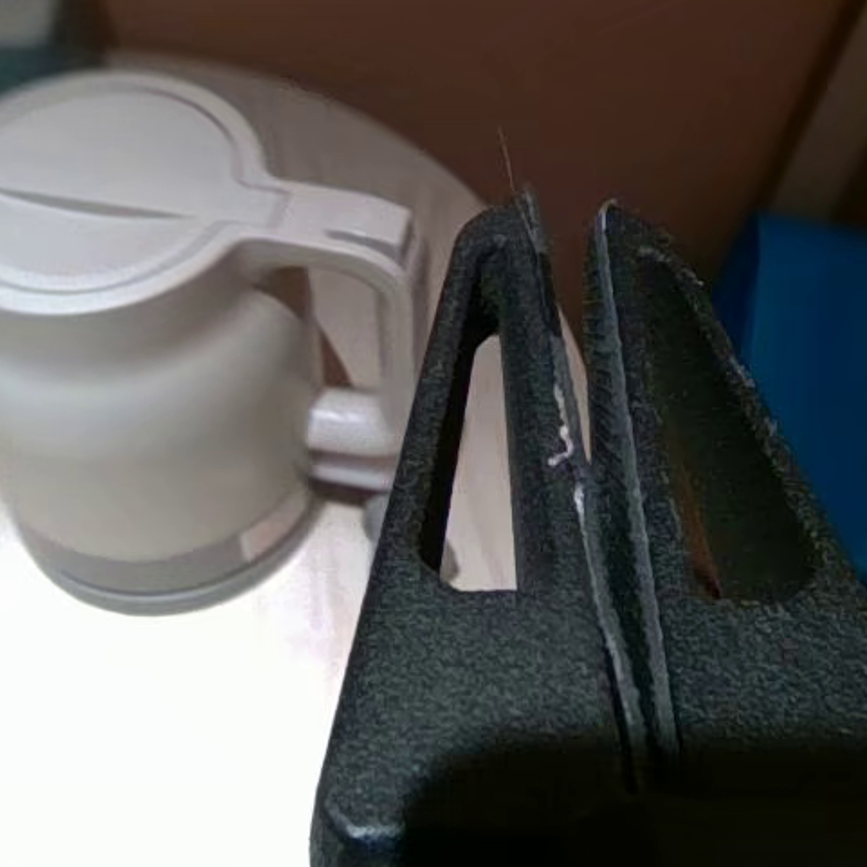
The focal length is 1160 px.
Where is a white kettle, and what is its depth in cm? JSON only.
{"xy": [109, 220], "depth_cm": 38.5}
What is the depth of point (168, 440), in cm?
41.6
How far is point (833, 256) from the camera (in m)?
0.84
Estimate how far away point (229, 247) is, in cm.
37.9
